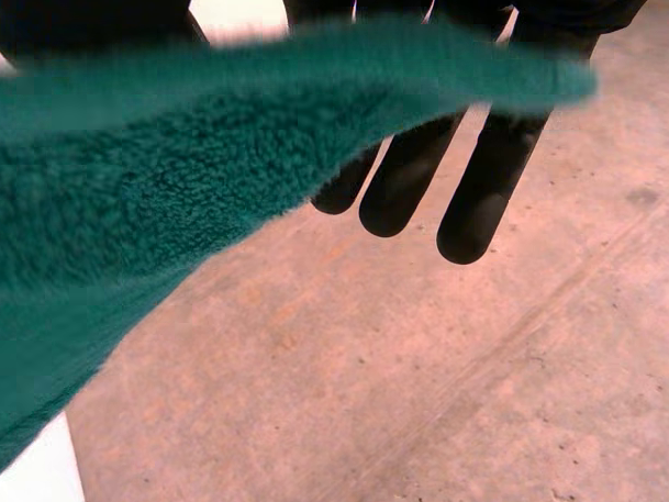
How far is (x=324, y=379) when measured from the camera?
720 mm

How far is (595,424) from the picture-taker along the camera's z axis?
587 mm

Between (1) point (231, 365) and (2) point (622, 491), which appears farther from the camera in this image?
(1) point (231, 365)

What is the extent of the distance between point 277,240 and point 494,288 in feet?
1.496

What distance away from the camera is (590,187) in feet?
2.743

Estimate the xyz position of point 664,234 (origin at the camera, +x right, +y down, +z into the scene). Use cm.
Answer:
(56.5, -2.8, 74.2)

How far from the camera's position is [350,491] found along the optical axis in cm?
60.6

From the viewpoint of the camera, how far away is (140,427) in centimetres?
75.1

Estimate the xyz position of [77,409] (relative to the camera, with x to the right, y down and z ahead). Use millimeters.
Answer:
(-488, 300, 809)

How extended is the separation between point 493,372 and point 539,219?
1.071 ft

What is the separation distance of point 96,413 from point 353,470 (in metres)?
0.500

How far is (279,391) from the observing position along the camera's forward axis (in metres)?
0.725

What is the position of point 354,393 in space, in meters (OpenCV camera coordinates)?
(0.031, 0.228, 0.692)

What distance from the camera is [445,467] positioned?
0.596 m

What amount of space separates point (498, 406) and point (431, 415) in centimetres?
9.7

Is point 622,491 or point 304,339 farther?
point 304,339

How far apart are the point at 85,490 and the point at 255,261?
0.496 metres

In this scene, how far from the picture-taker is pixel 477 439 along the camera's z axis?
607 mm

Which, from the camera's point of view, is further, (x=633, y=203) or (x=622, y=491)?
(x=633, y=203)

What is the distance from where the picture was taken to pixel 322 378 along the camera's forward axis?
72.1 centimetres

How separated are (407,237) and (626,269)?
1.228 ft
